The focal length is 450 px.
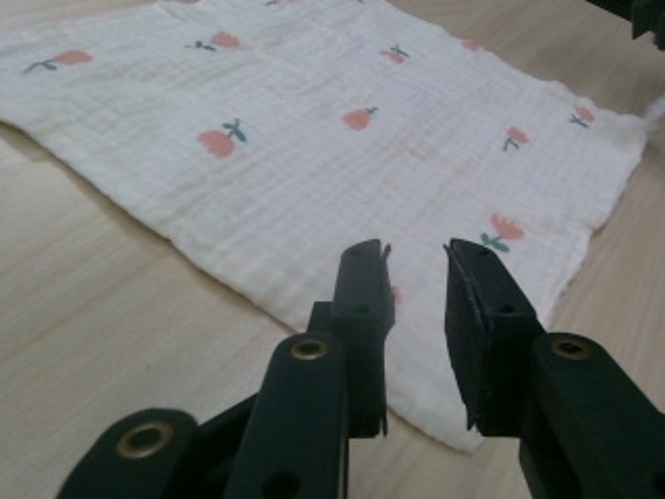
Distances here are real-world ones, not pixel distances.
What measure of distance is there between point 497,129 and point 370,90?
0.080 meters

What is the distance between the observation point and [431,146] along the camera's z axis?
243mm

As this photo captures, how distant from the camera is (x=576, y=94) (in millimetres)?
317

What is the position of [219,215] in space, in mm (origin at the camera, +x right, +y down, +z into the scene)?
(-45, -14, 187)

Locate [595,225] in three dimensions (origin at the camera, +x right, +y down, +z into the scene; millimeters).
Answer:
(136, -12, 222)

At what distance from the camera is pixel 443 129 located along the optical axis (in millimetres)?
255

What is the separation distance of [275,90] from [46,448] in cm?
19.2

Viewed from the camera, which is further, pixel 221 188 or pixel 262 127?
pixel 262 127

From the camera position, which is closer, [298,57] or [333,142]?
[333,142]

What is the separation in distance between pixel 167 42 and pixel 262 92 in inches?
2.57

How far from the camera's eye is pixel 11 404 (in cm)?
13.2

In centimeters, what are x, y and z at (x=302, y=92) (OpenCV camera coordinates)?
(-1.6, -8.7, 25.2)

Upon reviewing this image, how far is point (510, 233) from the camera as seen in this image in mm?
208

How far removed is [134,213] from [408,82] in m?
0.185

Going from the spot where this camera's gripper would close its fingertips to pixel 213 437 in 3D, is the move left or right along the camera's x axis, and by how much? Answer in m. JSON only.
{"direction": "left", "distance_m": 0.036}

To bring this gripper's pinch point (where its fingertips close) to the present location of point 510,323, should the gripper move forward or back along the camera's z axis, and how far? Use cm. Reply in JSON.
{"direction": "back", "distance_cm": 4.5}

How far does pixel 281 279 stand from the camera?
6.77 inches

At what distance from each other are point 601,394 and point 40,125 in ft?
0.738

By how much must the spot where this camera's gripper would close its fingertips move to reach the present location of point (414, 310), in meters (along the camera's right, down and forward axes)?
(0.012, 0.016, 0.060)

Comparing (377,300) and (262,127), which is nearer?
(377,300)

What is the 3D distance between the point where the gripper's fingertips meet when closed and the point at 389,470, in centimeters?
6.3

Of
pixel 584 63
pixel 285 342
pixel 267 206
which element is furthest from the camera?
pixel 584 63

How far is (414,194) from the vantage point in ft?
0.708

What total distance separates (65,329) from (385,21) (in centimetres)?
29.5

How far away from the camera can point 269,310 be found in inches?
6.40

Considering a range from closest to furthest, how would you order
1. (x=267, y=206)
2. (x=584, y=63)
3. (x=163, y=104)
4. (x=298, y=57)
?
(x=267, y=206), (x=163, y=104), (x=298, y=57), (x=584, y=63)

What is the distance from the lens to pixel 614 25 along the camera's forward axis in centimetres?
43.9
